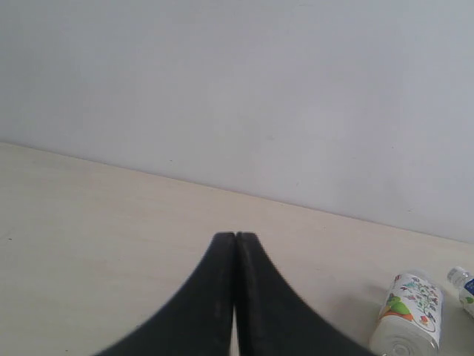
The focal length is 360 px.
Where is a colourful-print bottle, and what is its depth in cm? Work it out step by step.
Location: (409, 326)
Edges: (380, 312), (441, 316)
Size in pixels = √((441 − 380)² + (316 − 312)²) = 61 px
Actual size ≈ 6.9 cm
Distance from the camera = focal length × actual size ÷ size in pixels = 360 × 6.9 ÷ 61 = 40.7 cm
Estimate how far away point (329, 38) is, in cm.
58.9
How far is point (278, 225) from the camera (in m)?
0.63
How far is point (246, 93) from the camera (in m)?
0.62
